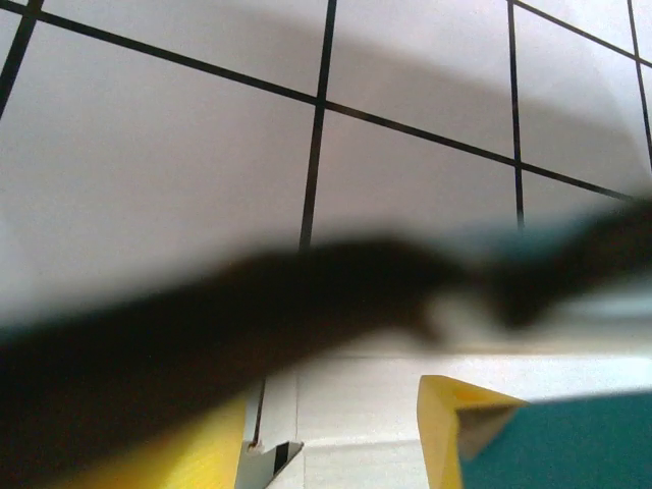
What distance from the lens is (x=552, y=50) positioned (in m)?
0.220

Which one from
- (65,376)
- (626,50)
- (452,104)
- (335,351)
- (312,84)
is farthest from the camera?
(626,50)

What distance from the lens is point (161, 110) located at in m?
0.136

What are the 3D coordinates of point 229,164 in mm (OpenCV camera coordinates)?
(-33, -29, 140)

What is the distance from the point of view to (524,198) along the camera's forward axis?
0.611 ft

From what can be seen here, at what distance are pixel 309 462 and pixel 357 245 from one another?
0.075 meters

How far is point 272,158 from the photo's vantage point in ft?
0.481

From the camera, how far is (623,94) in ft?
0.767

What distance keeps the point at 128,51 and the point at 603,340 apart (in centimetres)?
22.9

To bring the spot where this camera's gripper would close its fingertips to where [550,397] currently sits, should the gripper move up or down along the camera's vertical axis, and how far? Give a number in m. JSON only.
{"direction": "down", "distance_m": 0.028}

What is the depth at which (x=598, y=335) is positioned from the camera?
0.599 feet

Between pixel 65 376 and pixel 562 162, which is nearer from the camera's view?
pixel 65 376

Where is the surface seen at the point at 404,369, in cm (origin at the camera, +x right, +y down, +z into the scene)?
(2.9, 4.4, 14.5)

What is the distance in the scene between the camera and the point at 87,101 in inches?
5.06

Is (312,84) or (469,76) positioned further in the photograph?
(469,76)

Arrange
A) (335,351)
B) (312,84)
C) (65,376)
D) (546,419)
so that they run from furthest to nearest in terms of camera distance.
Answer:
(312,84)
(335,351)
(65,376)
(546,419)

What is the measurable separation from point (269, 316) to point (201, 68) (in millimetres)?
92

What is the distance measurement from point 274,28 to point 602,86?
0.630ft

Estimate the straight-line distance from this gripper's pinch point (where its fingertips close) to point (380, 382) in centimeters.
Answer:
5.2

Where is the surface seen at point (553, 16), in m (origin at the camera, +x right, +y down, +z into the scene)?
(0.131, -0.131, 0.227)

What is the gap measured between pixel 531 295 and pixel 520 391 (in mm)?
41

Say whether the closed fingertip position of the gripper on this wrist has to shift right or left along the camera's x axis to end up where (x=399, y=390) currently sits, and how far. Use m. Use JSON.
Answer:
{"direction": "right", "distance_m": 0.025}

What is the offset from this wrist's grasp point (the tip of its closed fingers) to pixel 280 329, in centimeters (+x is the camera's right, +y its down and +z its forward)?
(-1.6, -0.7, 4.0)

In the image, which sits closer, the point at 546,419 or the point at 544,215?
the point at 546,419

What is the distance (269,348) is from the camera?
130 mm

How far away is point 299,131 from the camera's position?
0.153 meters
